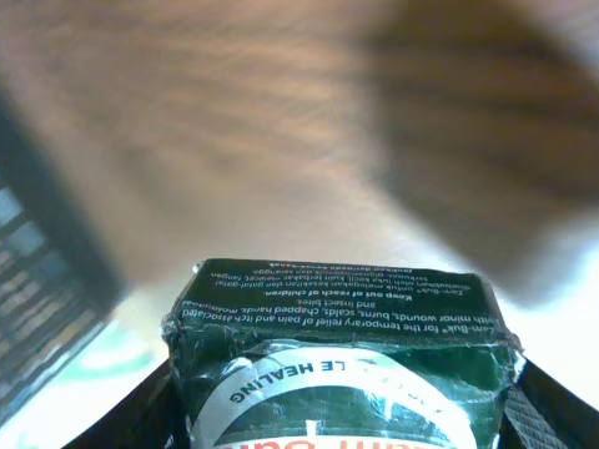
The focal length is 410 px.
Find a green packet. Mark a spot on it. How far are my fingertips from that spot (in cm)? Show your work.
Where the fingertips would meet: at (323, 371), depth ≈ 9.5 cm
Green packet: at (335, 356), depth ≈ 6.6 cm
Ahead = object depth − fingertip depth = 6.6 − 9.5 = -2.9 cm
Right of the fingertips ≈ 0.2 cm
Down from the fingertips ≈ -1.3 cm
Distance = √(ahead² + right² + down²) = √((-2.9)² + 0.2² + (-1.3)²) = 3.2 cm
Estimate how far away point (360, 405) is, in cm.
6.8
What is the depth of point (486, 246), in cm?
11.0
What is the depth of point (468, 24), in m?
0.08
